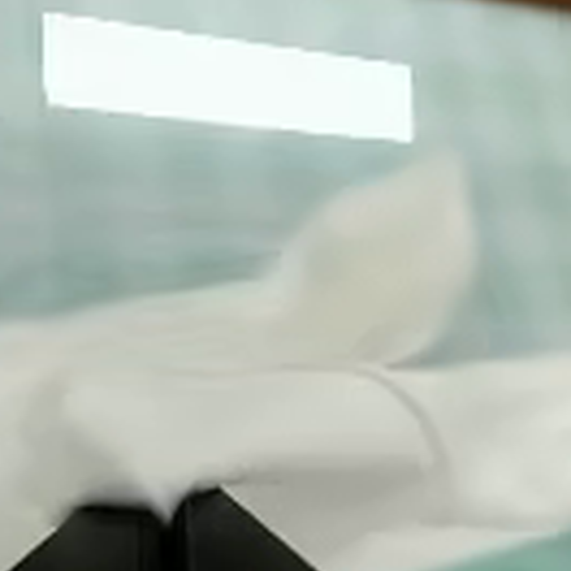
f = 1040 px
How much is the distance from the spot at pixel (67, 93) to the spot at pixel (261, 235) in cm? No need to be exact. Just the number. 15
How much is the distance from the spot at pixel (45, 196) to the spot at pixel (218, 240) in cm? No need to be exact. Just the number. 11
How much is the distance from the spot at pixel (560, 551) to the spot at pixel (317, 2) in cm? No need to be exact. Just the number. 42
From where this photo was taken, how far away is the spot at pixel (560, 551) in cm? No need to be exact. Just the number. 70
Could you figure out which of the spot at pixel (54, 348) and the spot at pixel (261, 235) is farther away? spot at pixel (261, 235)
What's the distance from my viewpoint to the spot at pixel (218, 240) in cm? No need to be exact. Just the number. 65
